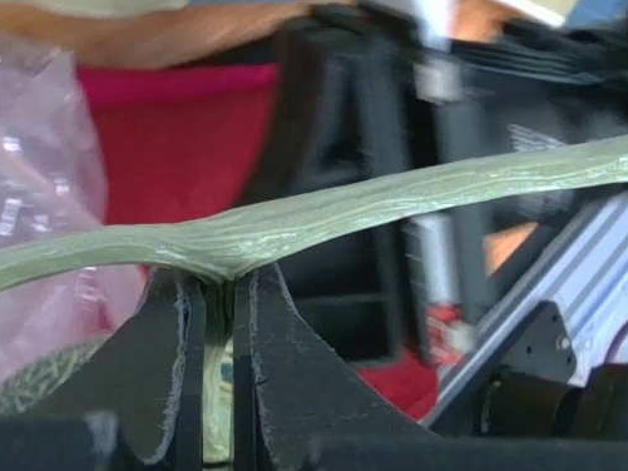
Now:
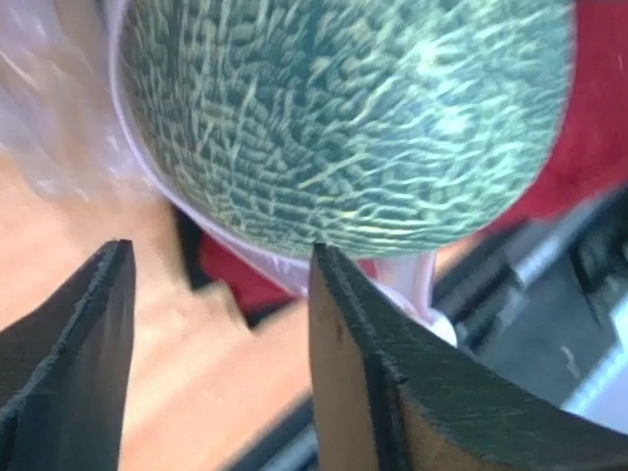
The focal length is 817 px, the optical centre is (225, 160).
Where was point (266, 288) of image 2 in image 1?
out of view
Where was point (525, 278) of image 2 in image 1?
out of view
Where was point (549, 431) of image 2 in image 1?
on the gripper
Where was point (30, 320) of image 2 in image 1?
on the gripper
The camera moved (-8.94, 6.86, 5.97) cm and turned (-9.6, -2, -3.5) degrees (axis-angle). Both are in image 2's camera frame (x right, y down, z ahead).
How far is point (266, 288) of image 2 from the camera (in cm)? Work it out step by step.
In image 1: out of view, so can't triangulate
Estimated depth ≈ 33.7 cm
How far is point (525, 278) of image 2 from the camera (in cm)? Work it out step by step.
In image 1: out of view, so can't triangulate
Estimated depth ≈ 48.8 cm
